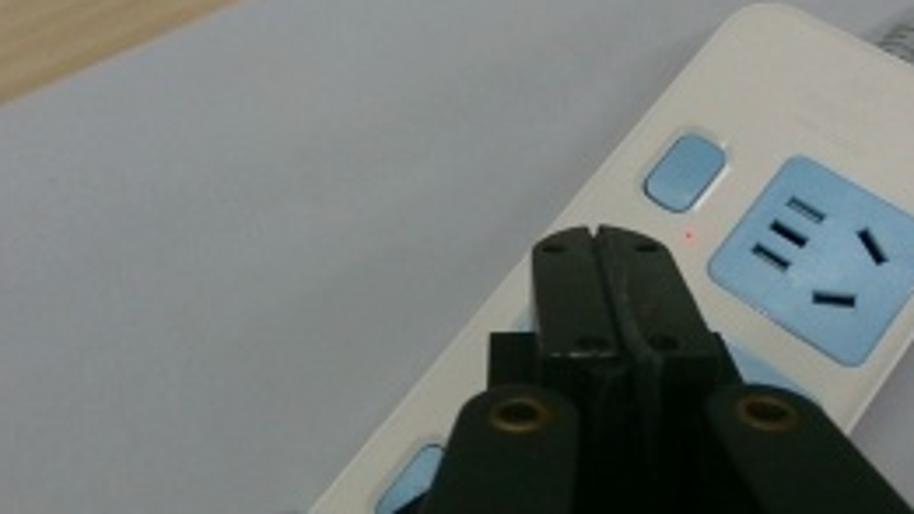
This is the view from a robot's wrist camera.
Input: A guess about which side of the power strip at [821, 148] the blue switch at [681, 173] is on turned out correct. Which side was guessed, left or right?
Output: left
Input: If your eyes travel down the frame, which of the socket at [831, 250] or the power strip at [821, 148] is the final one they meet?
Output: the socket
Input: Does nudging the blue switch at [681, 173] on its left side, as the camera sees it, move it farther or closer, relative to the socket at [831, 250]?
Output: closer
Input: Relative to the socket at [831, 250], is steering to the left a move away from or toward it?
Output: away from
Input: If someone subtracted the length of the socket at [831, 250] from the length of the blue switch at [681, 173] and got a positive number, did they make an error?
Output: yes
